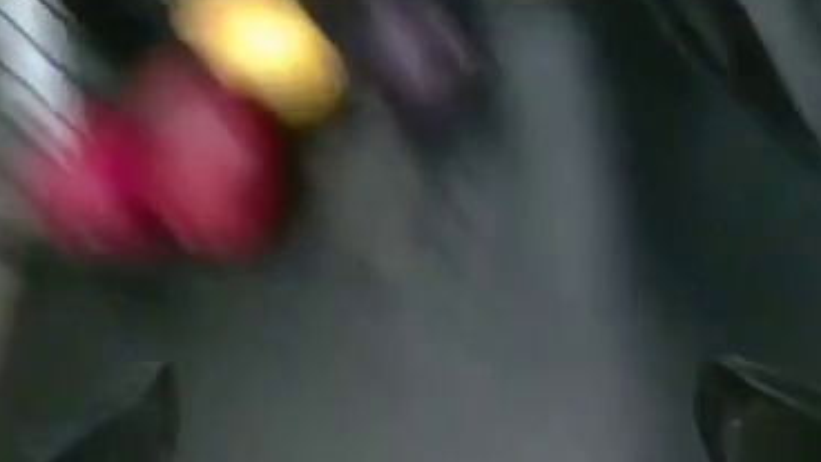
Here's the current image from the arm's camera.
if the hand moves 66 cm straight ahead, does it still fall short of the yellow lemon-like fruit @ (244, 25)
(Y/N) N.
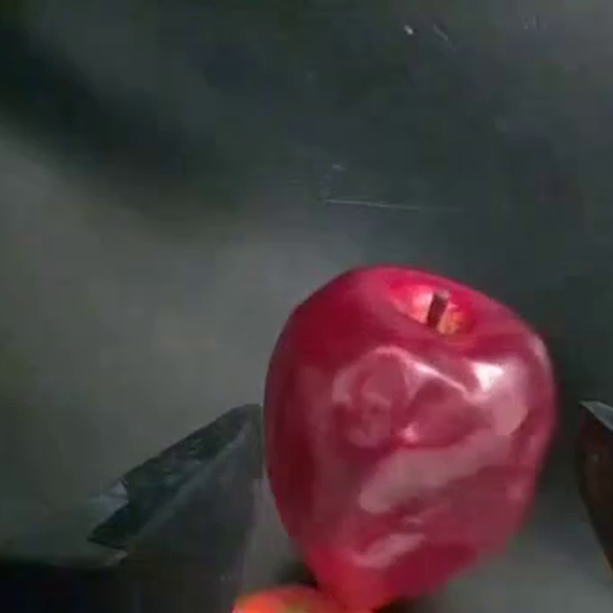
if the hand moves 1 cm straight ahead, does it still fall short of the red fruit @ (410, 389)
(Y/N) Y.
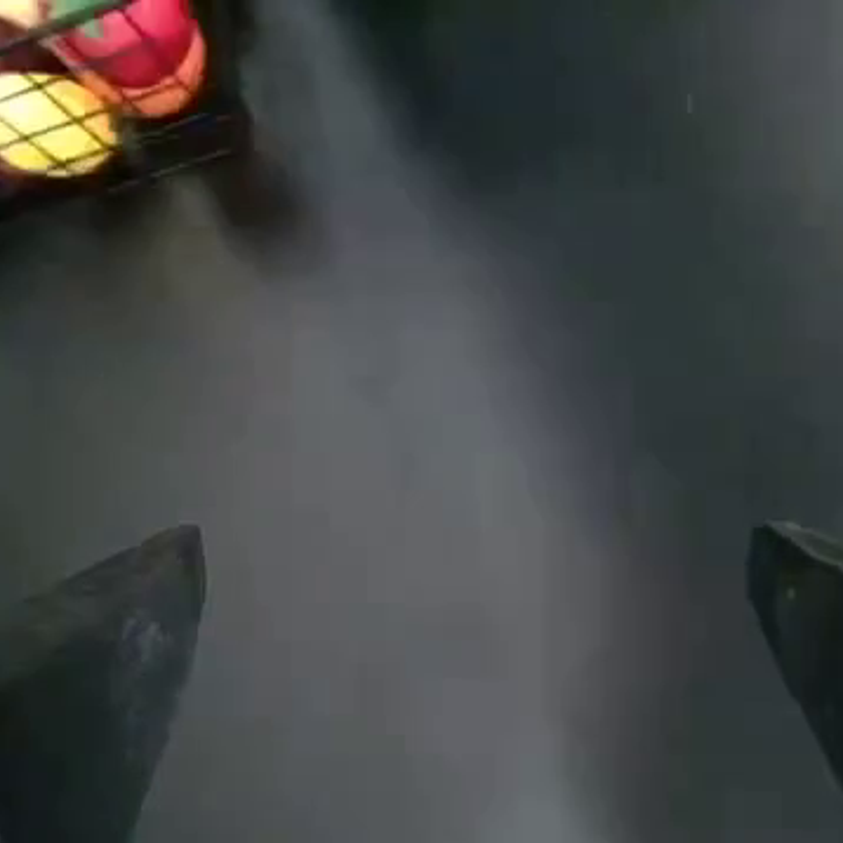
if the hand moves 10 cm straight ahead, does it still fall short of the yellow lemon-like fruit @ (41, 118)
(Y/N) Y.
